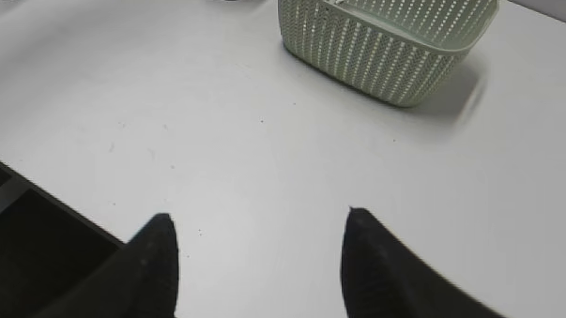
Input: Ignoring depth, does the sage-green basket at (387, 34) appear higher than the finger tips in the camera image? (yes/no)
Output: yes
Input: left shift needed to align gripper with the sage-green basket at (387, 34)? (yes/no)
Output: no
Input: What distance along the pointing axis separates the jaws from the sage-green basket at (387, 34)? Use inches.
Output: around 12.0 inches
